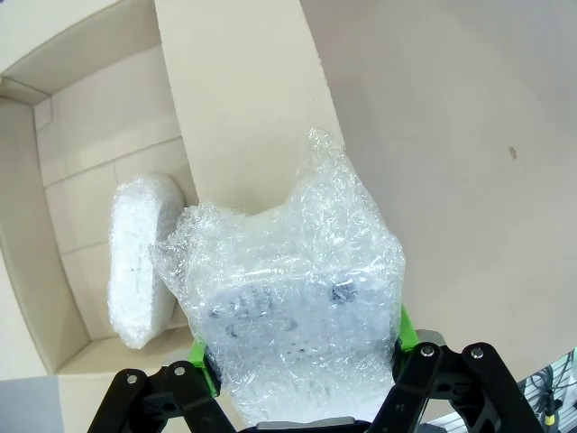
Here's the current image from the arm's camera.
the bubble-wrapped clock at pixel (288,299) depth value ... 102 mm.
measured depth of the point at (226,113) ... 239 mm.
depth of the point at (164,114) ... 342 mm.
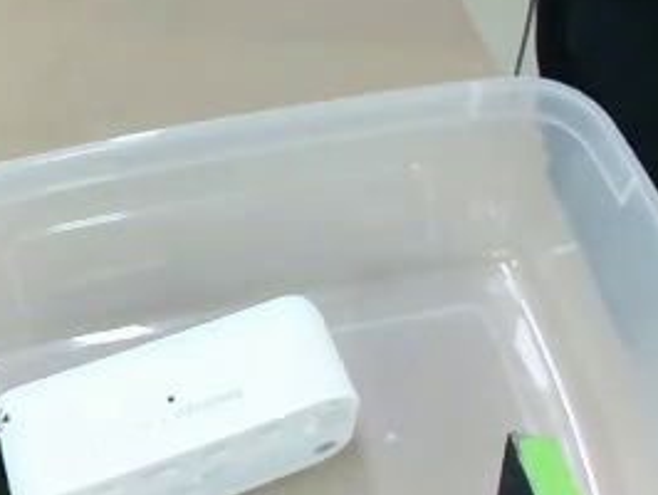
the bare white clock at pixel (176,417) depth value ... 314 mm.
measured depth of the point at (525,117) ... 376 mm.
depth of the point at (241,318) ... 338 mm.
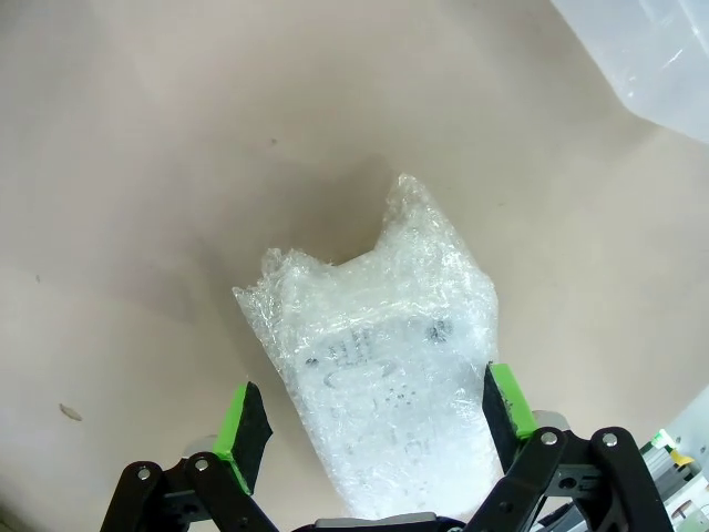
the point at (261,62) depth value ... 142 mm.
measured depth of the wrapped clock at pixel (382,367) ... 134 mm.
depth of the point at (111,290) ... 175 mm.
